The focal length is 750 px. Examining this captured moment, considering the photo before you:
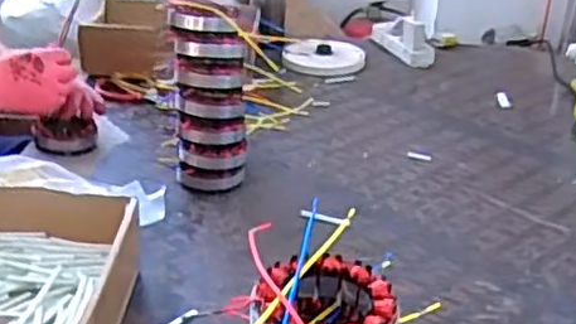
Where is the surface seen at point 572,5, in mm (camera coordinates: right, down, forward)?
(560, -305, 1488)

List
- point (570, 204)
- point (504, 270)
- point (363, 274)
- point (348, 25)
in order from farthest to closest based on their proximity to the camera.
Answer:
point (348, 25) > point (570, 204) > point (504, 270) > point (363, 274)

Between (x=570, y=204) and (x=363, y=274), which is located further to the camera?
(x=570, y=204)

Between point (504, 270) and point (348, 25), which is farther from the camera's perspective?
point (348, 25)

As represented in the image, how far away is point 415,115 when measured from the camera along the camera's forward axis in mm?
1232

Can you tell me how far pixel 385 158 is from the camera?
108.4cm

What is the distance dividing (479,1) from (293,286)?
1321mm

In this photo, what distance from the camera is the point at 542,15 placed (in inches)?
63.24

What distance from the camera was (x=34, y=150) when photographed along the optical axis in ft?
3.41

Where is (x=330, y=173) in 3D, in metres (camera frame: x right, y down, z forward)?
(0.060, 0.017, 1.037)

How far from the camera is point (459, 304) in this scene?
0.76 metres

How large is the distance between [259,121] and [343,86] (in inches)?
13.41

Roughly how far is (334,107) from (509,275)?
512mm

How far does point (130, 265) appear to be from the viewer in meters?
0.74

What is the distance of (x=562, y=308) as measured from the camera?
76.3 cm

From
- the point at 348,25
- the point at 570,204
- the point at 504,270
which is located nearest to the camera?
the point at 504,270

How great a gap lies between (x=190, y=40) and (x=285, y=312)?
0.57 metres

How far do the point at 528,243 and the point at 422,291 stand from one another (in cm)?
17.5

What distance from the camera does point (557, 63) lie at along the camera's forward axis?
1.44 metres

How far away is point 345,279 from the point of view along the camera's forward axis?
0.46 meters

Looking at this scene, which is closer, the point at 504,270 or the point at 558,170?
the point at 504,270

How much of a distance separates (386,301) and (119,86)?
903mm

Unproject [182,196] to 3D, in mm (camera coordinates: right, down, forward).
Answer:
(-132, 44, 943)
